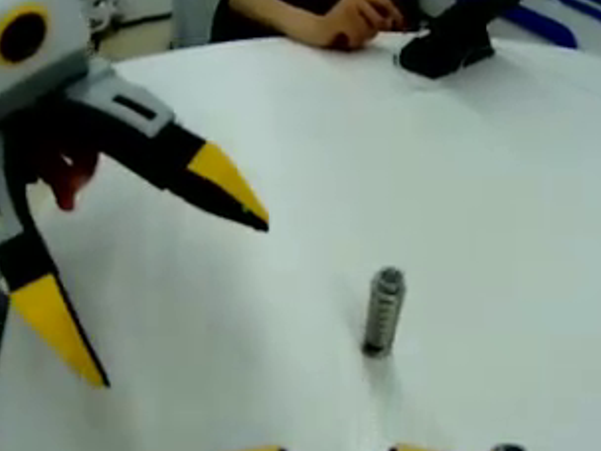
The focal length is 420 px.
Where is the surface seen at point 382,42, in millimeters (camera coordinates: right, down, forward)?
(126, -297, 616)

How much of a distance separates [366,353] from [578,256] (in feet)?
0.597

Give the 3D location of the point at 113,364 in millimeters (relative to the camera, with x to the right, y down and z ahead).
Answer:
(-104, 74, 202)

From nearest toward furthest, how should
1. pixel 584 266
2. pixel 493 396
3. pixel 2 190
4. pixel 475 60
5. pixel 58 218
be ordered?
pixel 2 190 < pixel 493 396 < pixel 584 266 < pixel 58 218 < pixel 475 60

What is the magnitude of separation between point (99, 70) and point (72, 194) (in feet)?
0.232

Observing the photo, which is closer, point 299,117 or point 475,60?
point 299,117

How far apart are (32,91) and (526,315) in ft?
0.956

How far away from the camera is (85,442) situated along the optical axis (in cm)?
16.7

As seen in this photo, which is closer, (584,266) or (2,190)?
(2,190)

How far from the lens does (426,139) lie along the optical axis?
1.228 feet

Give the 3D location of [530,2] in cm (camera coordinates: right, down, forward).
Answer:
(159.4, -164.0, 233.7)

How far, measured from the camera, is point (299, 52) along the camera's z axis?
57.0 cm

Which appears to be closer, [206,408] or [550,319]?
[206,408]

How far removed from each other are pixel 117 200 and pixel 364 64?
37.5 cm

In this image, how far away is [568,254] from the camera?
0.257 meters

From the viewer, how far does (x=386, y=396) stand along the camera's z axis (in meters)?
0.188

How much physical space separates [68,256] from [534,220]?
35.0cm

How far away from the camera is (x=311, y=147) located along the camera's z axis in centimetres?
36.1

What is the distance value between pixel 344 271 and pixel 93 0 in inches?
109.30

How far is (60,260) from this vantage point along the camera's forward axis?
10.33 inches

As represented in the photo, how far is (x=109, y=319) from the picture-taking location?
0.225 metres

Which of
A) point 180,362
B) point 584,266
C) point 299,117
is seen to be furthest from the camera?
point 299,117

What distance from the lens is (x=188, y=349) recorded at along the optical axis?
211 millimetres
